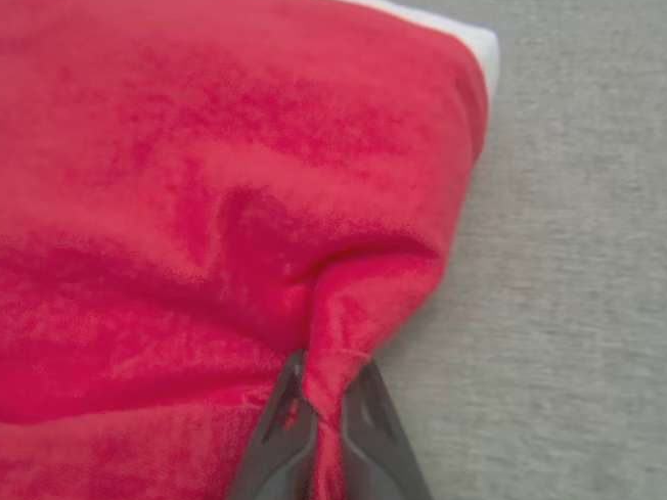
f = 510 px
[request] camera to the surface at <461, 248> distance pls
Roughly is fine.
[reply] 11 cm.
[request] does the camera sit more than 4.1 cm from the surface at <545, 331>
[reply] Yep
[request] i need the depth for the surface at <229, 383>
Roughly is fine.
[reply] About 9 cm from the camera.
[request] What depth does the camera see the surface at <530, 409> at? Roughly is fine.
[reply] It's 9 cm away.
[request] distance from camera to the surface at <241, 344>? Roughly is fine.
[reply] 10 cm from the camera.
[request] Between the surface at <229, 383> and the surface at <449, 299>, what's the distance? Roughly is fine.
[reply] approx 5 cm
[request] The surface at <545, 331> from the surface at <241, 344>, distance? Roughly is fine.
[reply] Somewhere around 6 cm.
